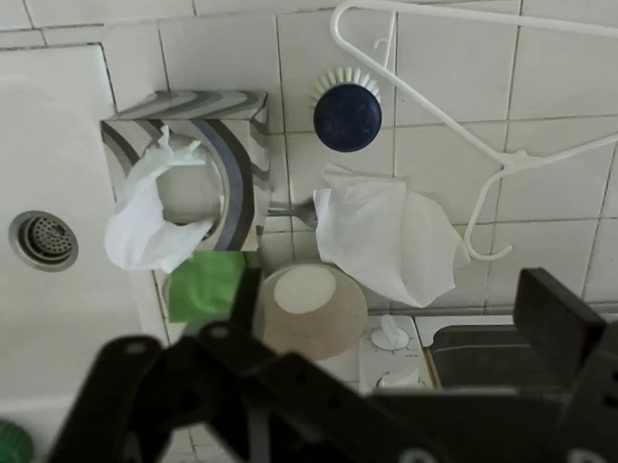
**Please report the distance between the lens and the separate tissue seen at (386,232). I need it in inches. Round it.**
20 inches

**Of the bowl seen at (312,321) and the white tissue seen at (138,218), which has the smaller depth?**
the white tissue

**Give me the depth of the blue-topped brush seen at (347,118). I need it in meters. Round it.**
0.40 meters

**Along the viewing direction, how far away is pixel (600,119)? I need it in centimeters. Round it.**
47 centimeters

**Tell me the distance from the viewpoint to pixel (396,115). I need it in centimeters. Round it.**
47 centimeters

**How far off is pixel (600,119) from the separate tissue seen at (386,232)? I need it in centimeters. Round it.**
24 centimeters

